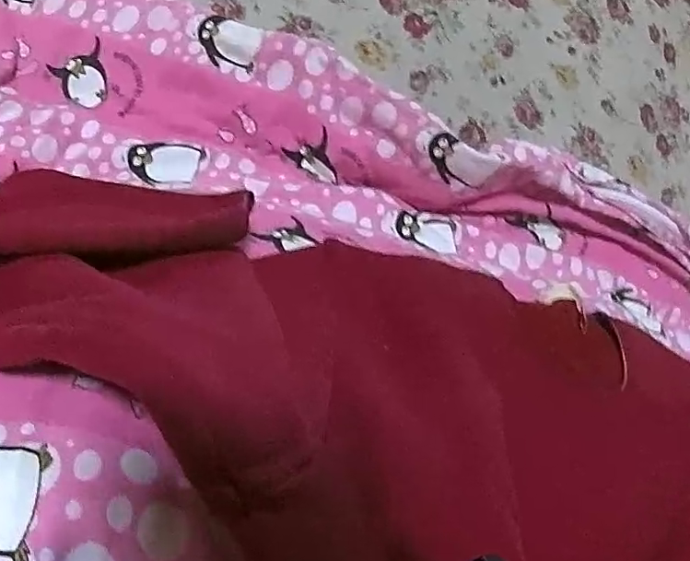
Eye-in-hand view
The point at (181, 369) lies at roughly 6.7 inches from the camera.
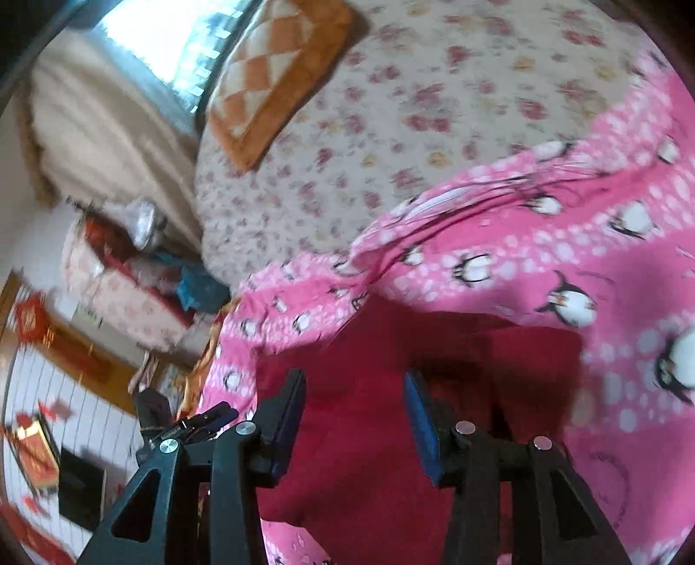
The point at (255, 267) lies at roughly 26.7 inches from the camera.
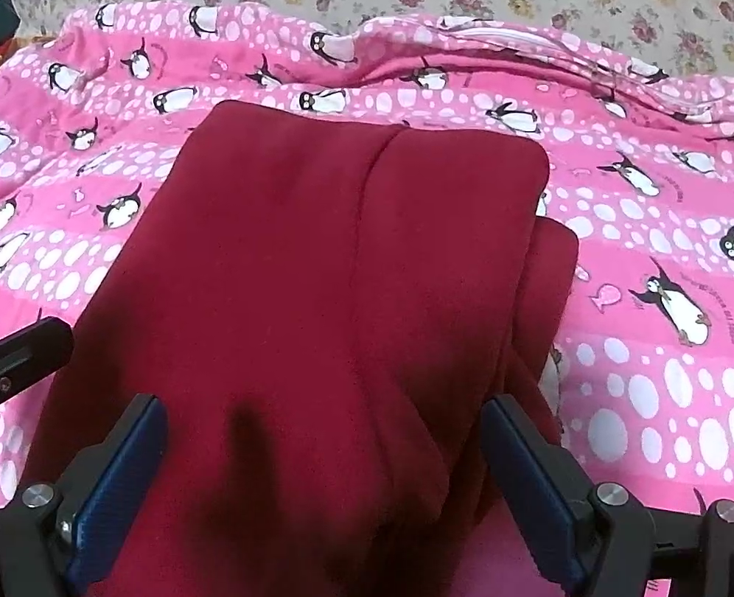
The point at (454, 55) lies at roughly 15.5 inches from the camera.
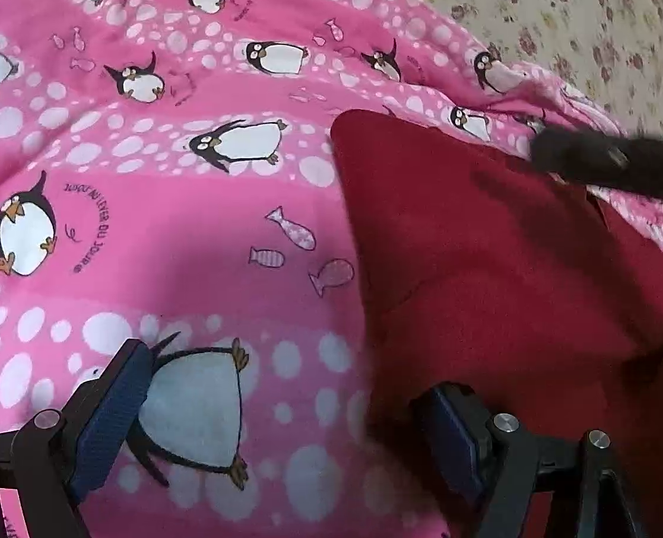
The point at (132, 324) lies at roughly 4.3 inches from the camera.
